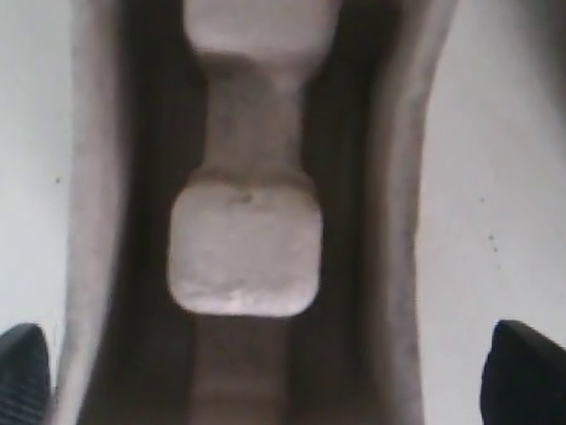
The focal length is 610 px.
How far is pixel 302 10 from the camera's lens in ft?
0.35

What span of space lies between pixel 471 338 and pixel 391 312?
0.187 ft

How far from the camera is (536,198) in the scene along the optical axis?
154 mm

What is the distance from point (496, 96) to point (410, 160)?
0.06 meters

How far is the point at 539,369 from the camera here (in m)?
0.10

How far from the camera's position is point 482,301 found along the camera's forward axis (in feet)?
0.51

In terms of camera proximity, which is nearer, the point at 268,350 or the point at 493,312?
the point at 268,350

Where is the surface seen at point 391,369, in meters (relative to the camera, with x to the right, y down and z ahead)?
(0.019, 0.028, 0.108)

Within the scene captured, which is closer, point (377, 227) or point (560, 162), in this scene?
point (377, 227)

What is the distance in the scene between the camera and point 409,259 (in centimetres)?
10.9

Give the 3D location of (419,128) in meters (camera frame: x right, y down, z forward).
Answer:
(0.024, -0.015, 0.109)

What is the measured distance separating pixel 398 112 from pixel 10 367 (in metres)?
0.08

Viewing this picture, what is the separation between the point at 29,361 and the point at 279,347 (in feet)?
0.15

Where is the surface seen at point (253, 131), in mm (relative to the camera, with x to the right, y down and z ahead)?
(-5, -15, 112)

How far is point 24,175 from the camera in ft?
0.49

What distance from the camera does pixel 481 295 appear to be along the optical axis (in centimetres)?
15.5

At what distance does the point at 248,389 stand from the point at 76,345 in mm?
32

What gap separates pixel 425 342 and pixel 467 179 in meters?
0.04

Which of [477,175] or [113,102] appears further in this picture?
[477,175]

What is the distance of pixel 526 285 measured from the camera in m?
0.15

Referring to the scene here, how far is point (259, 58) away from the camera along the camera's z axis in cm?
10.7
